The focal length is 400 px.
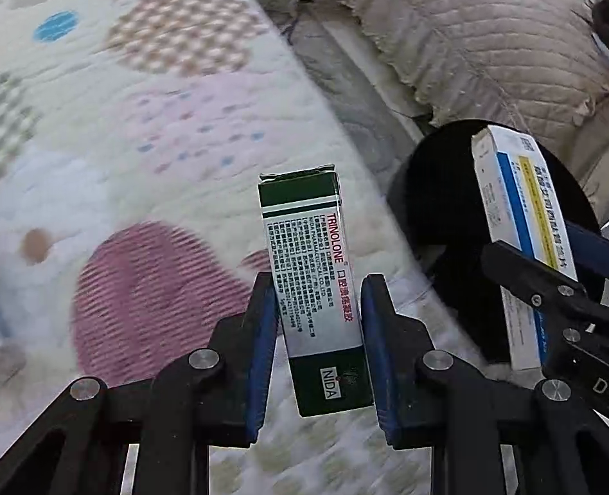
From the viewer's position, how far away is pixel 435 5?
2.315 feet

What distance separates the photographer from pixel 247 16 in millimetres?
287

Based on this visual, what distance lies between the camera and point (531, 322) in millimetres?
156

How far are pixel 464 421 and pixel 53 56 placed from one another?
33.7cm

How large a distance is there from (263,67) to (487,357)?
24.7 centimetres

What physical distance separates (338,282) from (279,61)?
8.47 inches

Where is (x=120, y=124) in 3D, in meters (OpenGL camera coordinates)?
(-0.119, 0.075, -0.226)

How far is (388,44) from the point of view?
2.935 ft

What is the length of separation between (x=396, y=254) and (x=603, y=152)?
1.915ft

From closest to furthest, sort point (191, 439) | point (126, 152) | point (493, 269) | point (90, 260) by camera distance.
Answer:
point (191, 439) < point (493, 269) < point (90, 260) < point (126, 152)

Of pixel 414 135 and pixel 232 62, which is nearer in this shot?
pixel 232 62

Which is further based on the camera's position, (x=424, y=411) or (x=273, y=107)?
(x=273, y=107)

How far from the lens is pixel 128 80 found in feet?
0.79

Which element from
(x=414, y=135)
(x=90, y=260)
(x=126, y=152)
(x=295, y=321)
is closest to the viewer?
(x=295, y=321)

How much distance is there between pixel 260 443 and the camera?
0.17 m

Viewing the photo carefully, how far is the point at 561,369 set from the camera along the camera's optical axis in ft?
0.34

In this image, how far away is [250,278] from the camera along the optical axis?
0.670 ft

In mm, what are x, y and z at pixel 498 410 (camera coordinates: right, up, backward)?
(39, -35, -70)

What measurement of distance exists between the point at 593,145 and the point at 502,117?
0.19 meters

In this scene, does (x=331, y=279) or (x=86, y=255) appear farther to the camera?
(x=86, y=255)

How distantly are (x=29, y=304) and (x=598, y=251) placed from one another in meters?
0.30

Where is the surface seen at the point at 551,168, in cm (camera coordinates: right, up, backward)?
(22.5, 6.6, -30.6)

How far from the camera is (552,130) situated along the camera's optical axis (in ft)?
1.89
